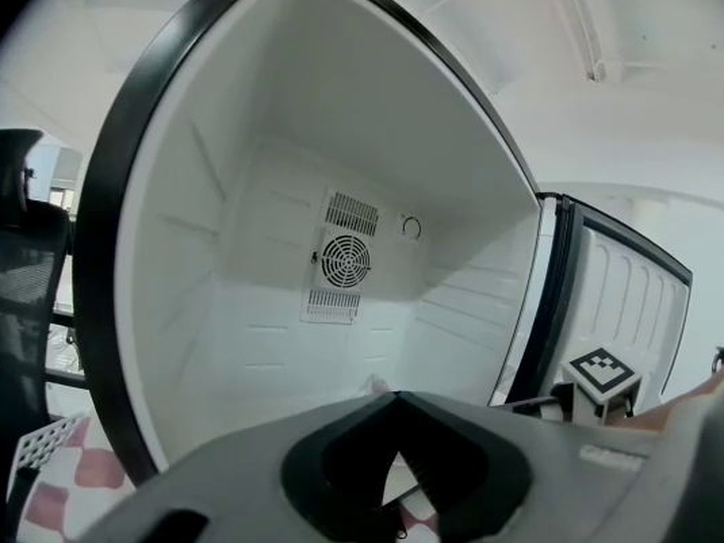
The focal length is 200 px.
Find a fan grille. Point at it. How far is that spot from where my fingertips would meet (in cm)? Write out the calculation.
Where the fingertips would meet: at (404, 390), depth: about 11.0 cm
Fan grille: at (345, 260), depth: about 31.3 cm
Ahead = object depth - fingertip depth = 31.3 - 11.0 = 20.3 cm
Right of the fingertips: about -7.8 cm
Down from the fingertips: about -11.0 cm
Straight-line distance = sqrt(ahead^2 + right^2 + down^2) = sqrt(20.3^2 + (-7.8)^2 + (-11.0)^2) = 24.4 cm
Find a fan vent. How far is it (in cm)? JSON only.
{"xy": [348, 211], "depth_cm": 30.2}
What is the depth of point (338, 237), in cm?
30.2
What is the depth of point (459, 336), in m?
0.35
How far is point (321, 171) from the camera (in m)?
0.26
